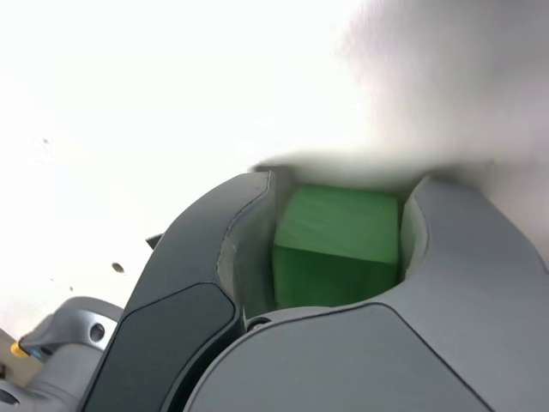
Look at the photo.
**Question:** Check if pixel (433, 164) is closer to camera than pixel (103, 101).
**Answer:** Yes.

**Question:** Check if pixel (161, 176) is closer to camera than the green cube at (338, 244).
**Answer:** No.

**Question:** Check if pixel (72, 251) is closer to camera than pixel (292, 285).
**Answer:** No.

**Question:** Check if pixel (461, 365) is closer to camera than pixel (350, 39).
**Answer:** Yes.

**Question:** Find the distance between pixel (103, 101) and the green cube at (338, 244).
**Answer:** About 4.6 inches.

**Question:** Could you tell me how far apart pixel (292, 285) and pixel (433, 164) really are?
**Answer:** About 2.6 inches.

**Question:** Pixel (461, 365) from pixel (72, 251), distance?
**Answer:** About 9.2 inches.

